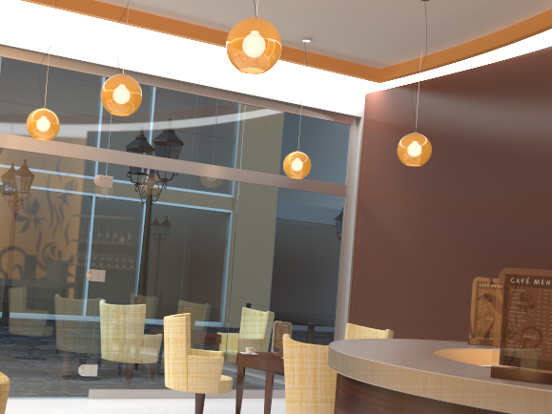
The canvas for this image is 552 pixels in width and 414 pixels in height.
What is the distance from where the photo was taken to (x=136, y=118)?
9101mm

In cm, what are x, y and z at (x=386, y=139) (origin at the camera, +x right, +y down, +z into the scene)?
(131, -80, 1030)

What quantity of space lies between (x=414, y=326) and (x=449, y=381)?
21.3 ft

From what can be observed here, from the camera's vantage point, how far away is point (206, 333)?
9.49 m

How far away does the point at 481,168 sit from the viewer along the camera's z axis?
8.93 m

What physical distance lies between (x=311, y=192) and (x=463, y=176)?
197 cm

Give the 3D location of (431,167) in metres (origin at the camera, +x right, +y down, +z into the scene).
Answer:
(1.72, -0.43, 9.60)

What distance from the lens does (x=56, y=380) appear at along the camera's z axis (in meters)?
8.50

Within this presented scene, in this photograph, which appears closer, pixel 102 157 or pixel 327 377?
pixel 327 377

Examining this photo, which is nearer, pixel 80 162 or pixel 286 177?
pixel 80 162

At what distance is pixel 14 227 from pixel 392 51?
176 inches

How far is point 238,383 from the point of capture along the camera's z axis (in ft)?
26.3

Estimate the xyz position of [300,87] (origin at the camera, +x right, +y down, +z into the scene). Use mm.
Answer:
(288, -1420, 10203)

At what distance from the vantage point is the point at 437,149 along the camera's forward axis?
9.55 m

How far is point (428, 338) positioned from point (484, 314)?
4.15 meters

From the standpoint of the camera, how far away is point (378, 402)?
3.53 m

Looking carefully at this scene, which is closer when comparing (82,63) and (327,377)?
(327,377)

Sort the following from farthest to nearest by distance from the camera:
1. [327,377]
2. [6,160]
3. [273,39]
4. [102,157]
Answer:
[102,157] → [6,160] → [327,377] → [273,39]

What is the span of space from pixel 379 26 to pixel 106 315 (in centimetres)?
408

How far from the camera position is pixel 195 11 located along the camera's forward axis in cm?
850

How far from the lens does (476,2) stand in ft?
25.5

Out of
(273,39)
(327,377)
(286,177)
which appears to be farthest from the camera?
(286,177)

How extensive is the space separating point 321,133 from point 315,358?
16.8 feet
